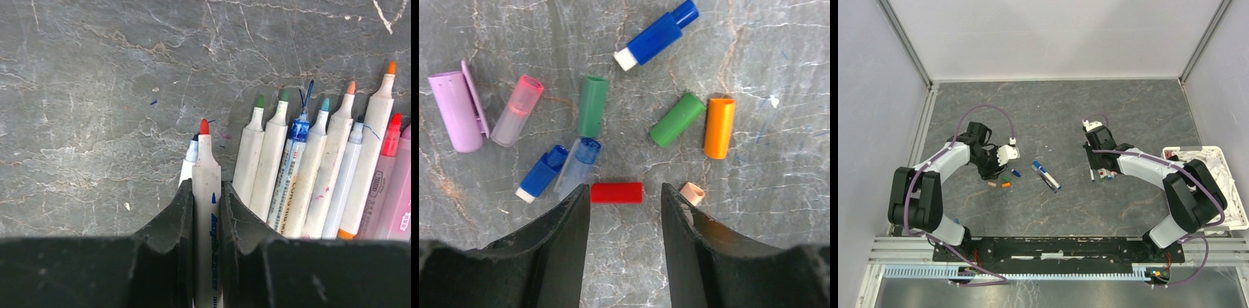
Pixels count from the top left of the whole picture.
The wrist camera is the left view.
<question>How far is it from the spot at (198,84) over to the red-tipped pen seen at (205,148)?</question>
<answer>Approximately 4.2 cm.</answer>
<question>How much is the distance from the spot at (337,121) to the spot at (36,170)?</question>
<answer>Approximately 18.1 cm.</answer>
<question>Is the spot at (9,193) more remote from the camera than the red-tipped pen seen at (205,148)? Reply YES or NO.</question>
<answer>YES.</answer>
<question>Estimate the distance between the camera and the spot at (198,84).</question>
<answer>Approximately 15.8 cm.</answer>
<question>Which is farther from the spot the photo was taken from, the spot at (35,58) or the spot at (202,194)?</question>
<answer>The spot at (35,58).</answer>
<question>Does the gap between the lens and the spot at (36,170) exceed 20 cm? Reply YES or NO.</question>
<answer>NO.</answer>
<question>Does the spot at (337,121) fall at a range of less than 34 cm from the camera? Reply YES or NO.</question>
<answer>YES.</answer>
